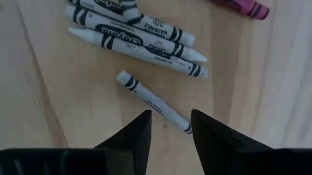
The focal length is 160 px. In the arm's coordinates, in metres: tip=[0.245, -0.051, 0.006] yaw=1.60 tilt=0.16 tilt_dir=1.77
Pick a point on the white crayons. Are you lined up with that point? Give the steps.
White crayons: at (139, 41)
Going straight down, the gripper lands at: (169, 106)
Error right in the picture ≈ -0.021 m
Error up in the picture ≈ 0.049 m
Picture right, in the arm's axes = (cos(yaw), sin(yaw)) = (cos(1.60), sin(1.60)) = (-0.029, 1.000)
Picture up, in the arm's axes = (-sin(yaw), cos(yaw)) = (-1.000, -0.029)
Move = error right × picture right + error up × picture up = -0.021 × (-0.029, 1.000) + 0.049 × (-1.000, -0.029) = (-0.048, -0.022) m
Goal = tip + move = (0.245, -0.051) + (-0.048, -0.022) = (0.197, -0.073) m
Distance to move = √((-0.048)² + (-0.022)²) = 0.053 m
Lined up (within 0.02 m)? 0.053 ≥ 0.02, so no
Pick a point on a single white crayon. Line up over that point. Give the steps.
Single white crayon: at (152, 101)
Going straight down, the gripper lands at: (169, 106)
Error right in the picture ≈ -0.013 m
Error up in the picture ≈ 0.006 m
Picture right, in the arm's axes = (cos(yaw), sin(yaw)) = (cos(1.60), sin(1.60)) = (-0.029, 1.000)
Picture up, in the arm's axes = (-sin(yaw), cos(yaw)) = (-1.000, -0.029)
Move = error right × picture right + error up × picture up = -0.013 × (-0.029, 1.000) + 0.006 × (-1.000, -0.029) = (-0.006, -0.013) m
Goal = tip + move = (0.245, -0.051) + (-0.006, -0.013) = (0.239, -0.064) m
Distance to move = √((-0.006)² + (-0.013)²) = 0.014 m
Lined up before moving (within 0.02 m)? 0.014 < 0.02, so yes
